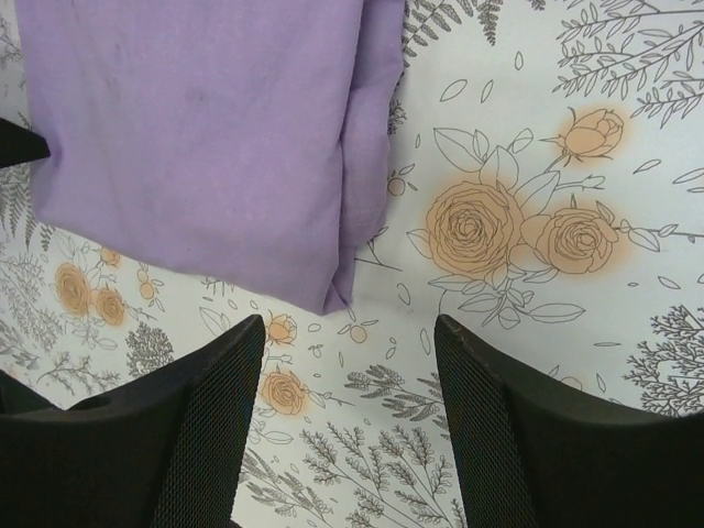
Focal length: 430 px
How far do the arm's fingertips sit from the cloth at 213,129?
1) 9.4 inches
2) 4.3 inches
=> 2)
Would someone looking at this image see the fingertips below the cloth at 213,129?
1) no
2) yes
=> 2)
